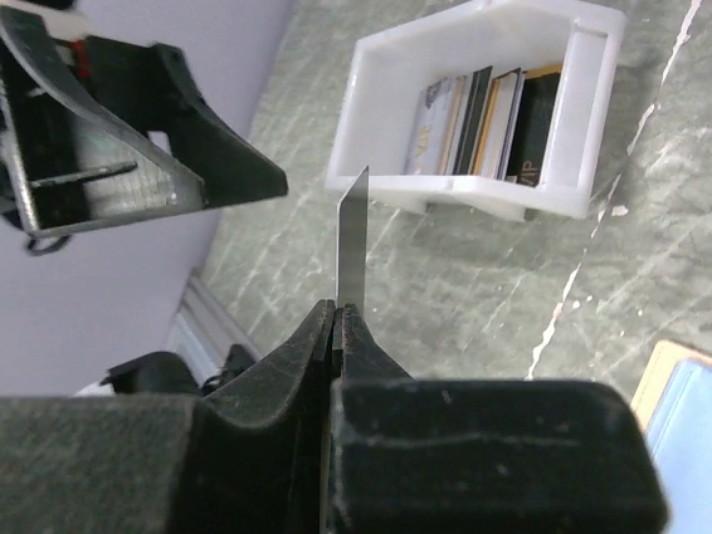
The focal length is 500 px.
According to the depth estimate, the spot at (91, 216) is twenty-two centimetres from the camera.
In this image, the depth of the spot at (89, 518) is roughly three centimetres.
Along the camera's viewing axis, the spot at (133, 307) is seventy centimetres out.
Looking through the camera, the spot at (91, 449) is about three centimetres away.
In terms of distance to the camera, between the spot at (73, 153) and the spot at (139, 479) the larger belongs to the spot at (73, 153).
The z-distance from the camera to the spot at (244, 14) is sixty-three centimetres.
